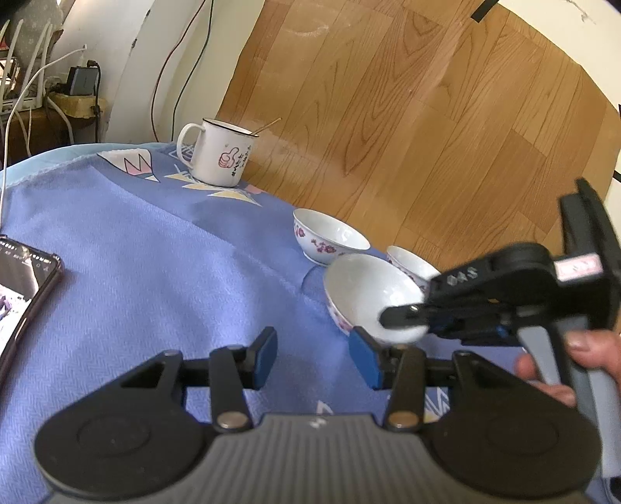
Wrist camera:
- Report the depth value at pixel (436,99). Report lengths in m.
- Close to 0.398 meters.
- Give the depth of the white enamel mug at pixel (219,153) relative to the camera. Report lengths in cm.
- The camera is 36.4 centimeters from the white enamel mug at pixel (219,153).
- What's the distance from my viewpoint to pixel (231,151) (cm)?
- Maybe 36.9 centimeters.
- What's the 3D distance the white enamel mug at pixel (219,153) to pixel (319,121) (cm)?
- 19.3 centimeters
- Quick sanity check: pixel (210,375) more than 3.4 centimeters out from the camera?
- yes
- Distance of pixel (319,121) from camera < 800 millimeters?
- yes
